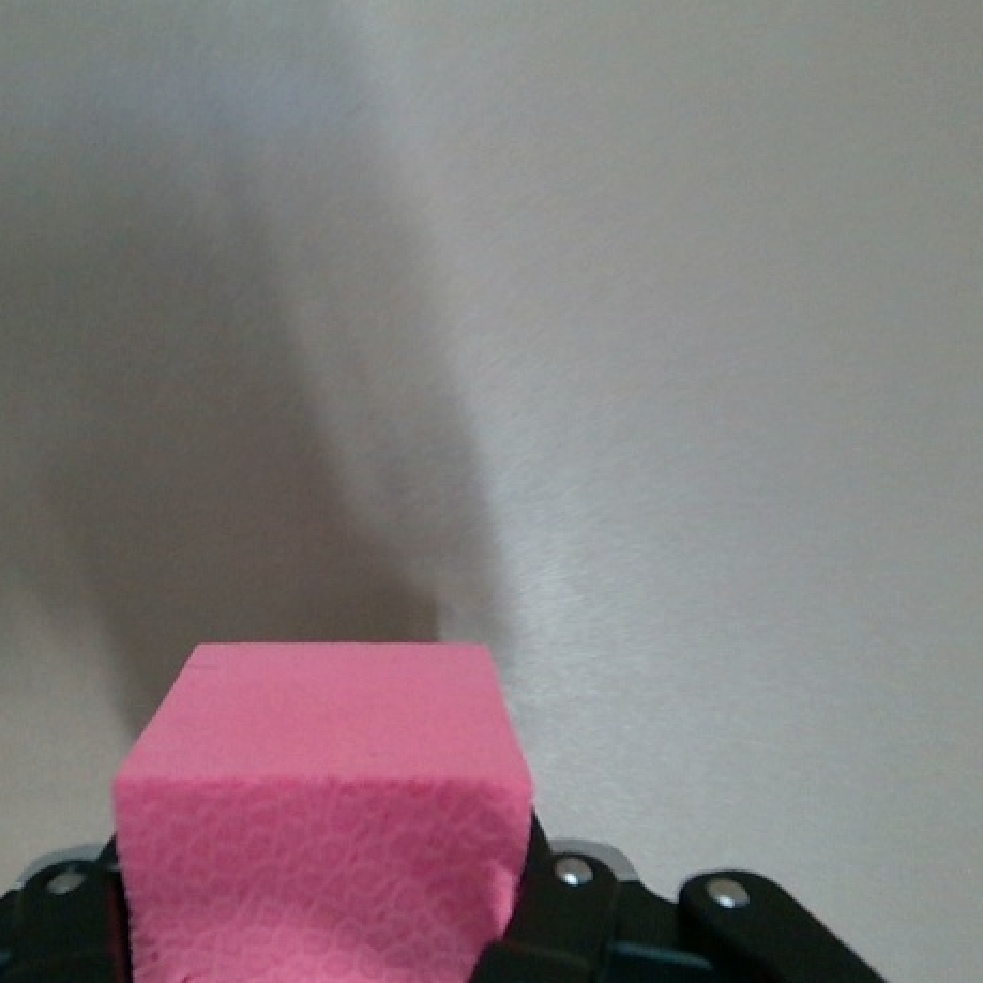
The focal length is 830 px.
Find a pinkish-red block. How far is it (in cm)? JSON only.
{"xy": [326, 799], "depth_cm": 11.1}
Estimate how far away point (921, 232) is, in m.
0.189
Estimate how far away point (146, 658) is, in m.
0.192
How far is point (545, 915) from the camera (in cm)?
10.4
